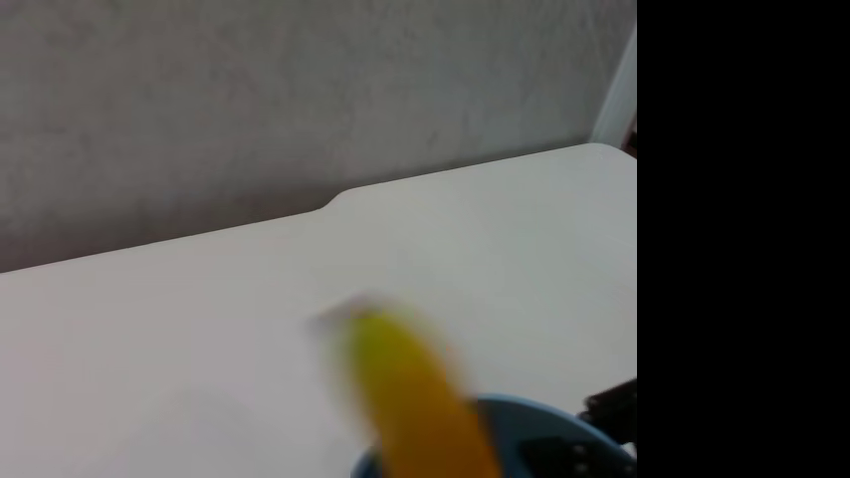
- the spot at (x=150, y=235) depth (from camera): 560 mm.
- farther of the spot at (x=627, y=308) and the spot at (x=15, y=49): The spot at (x=627, y=308).
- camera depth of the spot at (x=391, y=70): 556 mm.
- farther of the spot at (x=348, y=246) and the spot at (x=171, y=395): The spot at (x=348, y=246).
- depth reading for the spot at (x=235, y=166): 554 mm.
